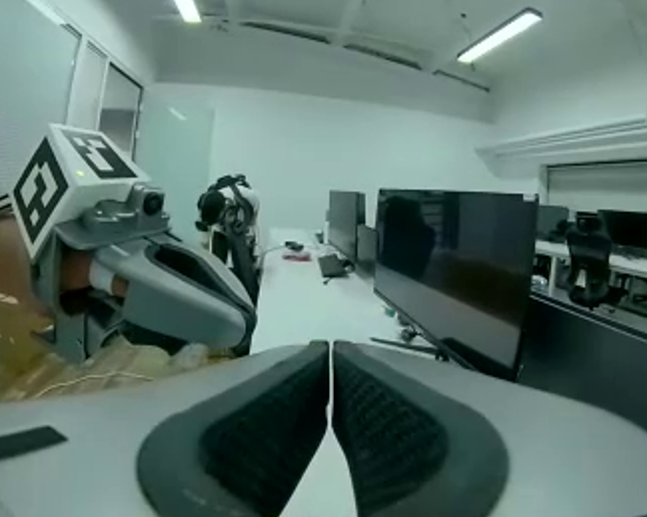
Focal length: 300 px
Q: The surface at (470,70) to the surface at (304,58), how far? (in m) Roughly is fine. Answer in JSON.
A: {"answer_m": 2.7}
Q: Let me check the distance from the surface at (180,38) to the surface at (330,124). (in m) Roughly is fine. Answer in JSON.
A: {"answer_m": 2.4}
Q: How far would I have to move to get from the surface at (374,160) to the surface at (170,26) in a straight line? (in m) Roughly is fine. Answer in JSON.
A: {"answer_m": 3.5}
